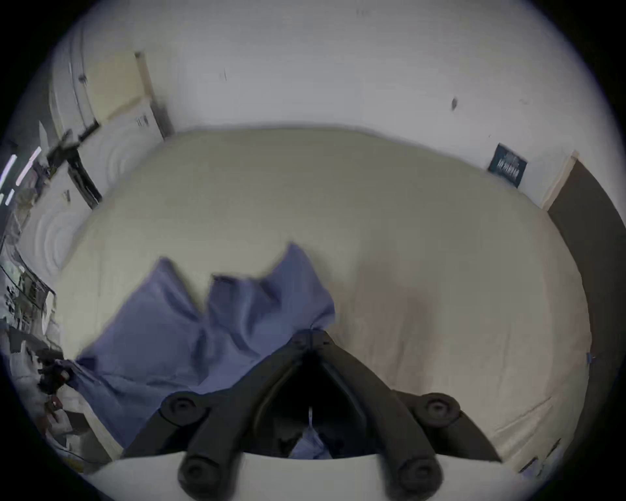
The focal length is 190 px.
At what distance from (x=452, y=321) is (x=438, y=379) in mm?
86

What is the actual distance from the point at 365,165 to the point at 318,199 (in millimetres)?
200

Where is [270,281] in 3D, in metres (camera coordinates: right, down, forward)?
(-0.061, 0.043, 0.255)

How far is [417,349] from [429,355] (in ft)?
0.07

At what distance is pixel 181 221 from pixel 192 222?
3.7 cm

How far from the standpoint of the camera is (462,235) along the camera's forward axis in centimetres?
29.9

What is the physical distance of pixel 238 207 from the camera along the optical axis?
0.36m

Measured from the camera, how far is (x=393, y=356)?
19.2 centimetres

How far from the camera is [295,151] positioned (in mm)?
509

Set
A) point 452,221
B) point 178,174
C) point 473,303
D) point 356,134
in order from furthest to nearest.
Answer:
1. point 356,134
2. point 178,174
3. point 452,221
4. point 473,303

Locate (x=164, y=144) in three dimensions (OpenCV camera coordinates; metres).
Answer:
(-0.930, -0.664, 0.781)

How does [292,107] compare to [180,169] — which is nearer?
[180,169]

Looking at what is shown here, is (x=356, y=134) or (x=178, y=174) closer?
(x=178, y=174)

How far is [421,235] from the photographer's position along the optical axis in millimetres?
302

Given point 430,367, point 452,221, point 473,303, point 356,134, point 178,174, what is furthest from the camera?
point 356,134

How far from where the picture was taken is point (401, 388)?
16.7cm

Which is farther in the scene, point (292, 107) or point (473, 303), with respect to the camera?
point (292, 107)

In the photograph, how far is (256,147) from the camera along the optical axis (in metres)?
0.55

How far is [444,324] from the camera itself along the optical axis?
0.21 meters

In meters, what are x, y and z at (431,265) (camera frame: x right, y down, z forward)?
(0.194, 0.024, 0.264)

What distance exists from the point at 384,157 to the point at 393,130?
20.5 centimetres

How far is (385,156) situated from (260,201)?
1.314 ft

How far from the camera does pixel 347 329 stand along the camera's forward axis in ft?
0.71
